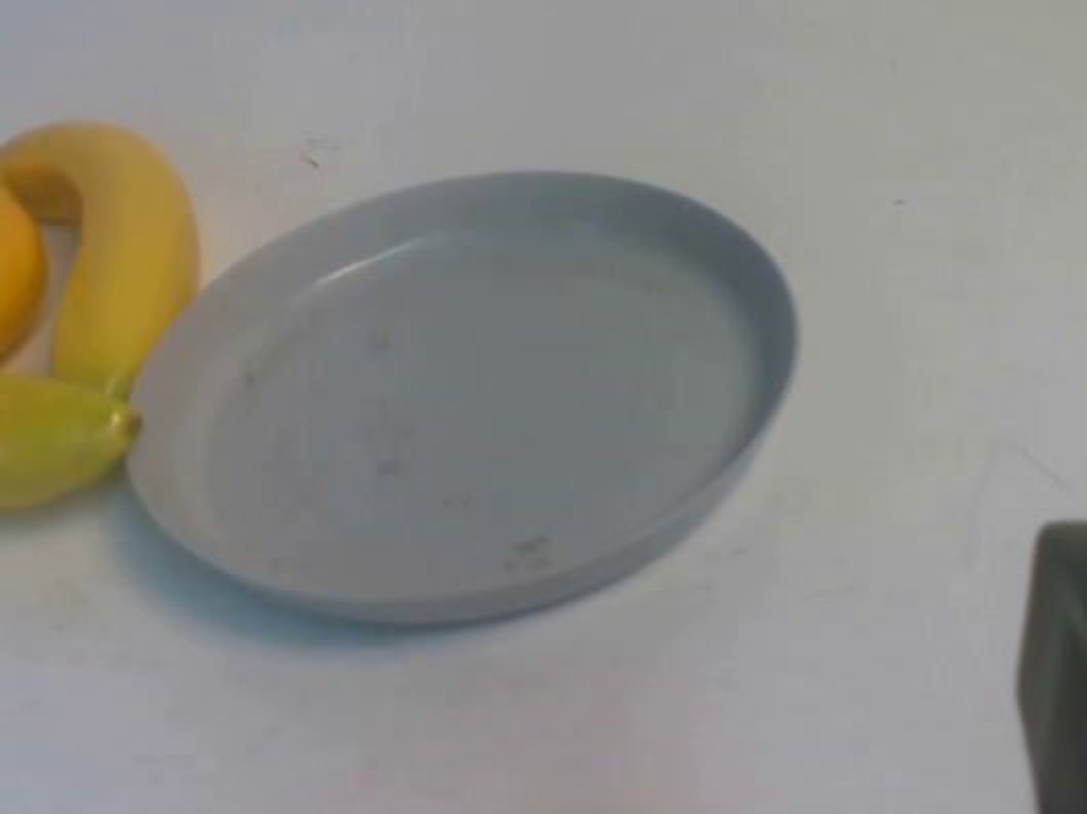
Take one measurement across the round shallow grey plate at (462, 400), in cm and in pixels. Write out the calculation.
Physical size: about 18.7 cm
Edges: (131, 466), (794, 333)
Size in the image = sqrt((794 - 131)^2 + (466 - 333)^2) = 676 px
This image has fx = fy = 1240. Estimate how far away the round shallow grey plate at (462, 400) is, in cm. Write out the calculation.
Distance from the camera = focal length * physical size / size in the image = 1240 * 18.7 / 676 = 34.3 cm
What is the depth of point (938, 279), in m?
0.389
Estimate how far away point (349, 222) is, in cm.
41.3
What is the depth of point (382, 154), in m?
0.486
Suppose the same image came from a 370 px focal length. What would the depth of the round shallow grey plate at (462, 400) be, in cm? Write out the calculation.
Distance from the camera = focal length * physical size / size in the image = 370 * 18.7 / 676 = 10.2 cm
